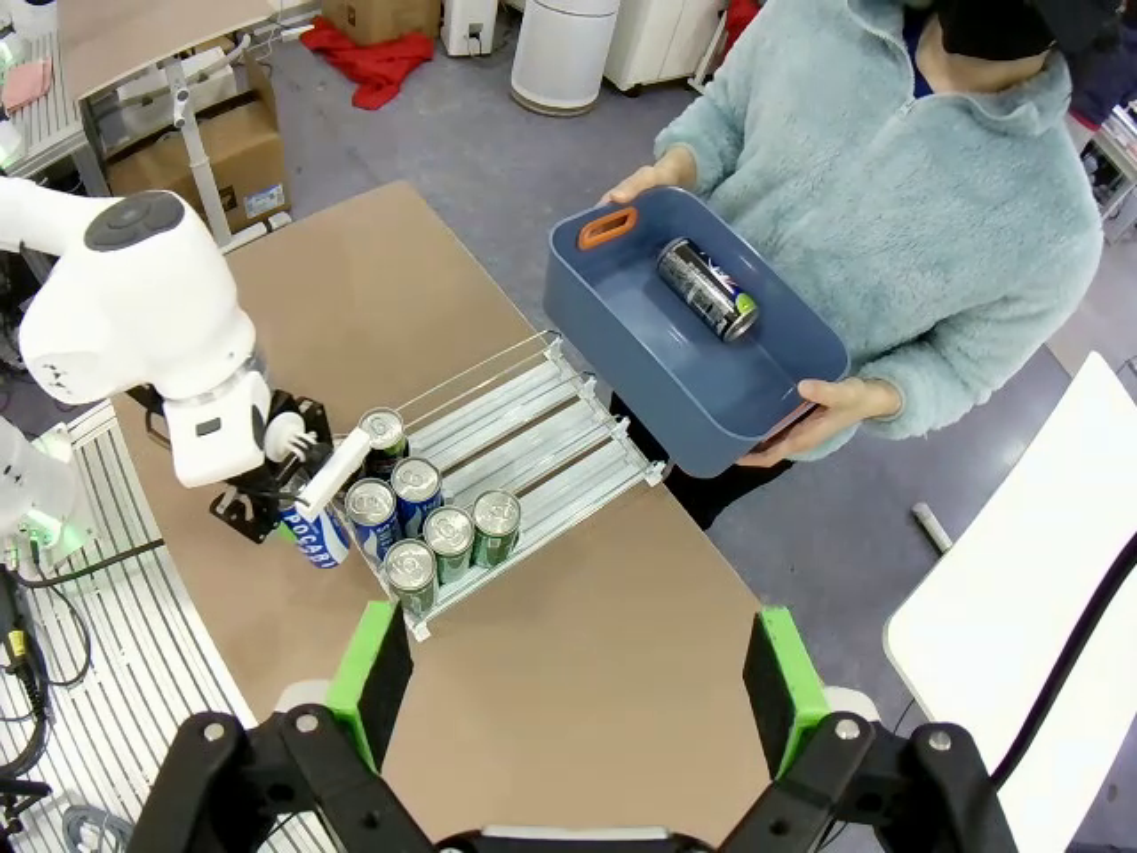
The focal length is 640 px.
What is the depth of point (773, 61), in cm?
60.9
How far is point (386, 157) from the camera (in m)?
2.272
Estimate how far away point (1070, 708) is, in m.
0.786
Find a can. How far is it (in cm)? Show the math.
Location: (707, 292)
Opposite edges: (689, 305), (722, 272)
Size in pixels = √((722 - 689)² + (305 - 272)²) = 47 px
Real size ≈ 5.2 cm
Depth = focal length · real size / size in pixels = 640 · 5.2 / 47 = 70.8 cm
